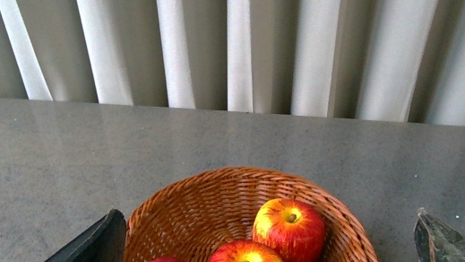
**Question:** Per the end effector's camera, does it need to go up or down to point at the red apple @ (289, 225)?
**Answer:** down

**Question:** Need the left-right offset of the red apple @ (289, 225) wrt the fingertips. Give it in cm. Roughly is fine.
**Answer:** right 4

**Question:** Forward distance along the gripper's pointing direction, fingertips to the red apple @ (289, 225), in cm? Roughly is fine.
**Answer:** 18

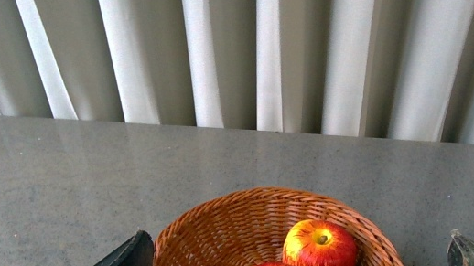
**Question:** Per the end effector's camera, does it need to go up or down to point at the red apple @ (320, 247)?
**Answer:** down

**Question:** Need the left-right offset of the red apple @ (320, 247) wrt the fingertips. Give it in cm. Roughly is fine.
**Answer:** right 4

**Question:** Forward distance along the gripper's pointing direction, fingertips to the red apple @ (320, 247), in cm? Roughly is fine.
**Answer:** 18

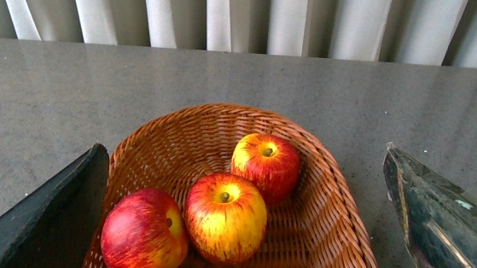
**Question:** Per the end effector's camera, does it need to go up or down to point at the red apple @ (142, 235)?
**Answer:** down

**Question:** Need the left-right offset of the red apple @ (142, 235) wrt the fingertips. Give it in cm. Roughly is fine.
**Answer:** left 6

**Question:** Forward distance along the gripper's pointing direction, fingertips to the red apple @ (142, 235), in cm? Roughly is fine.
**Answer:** 8

